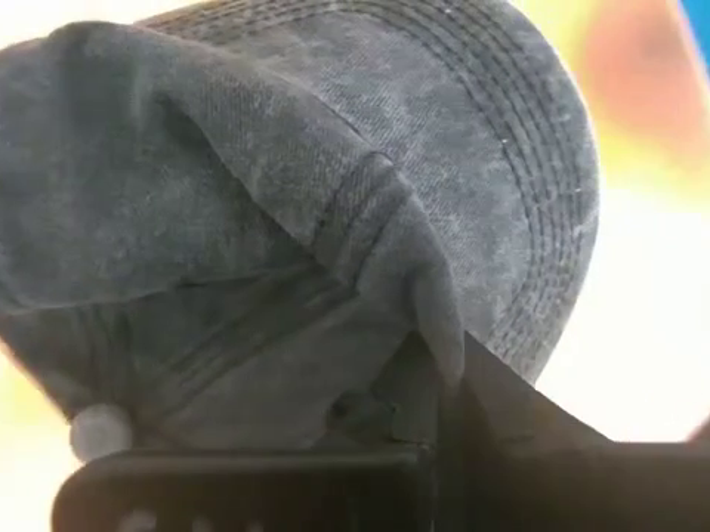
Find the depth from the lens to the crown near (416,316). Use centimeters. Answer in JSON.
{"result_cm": 9.3}
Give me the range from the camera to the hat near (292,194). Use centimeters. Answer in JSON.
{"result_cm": 9.6}
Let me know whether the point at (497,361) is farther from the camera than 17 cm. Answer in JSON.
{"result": false}
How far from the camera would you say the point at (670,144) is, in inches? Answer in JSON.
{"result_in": 6.7}
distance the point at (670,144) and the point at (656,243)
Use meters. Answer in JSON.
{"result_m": 0.079}
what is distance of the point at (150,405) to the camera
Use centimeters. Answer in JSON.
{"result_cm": 12.1}
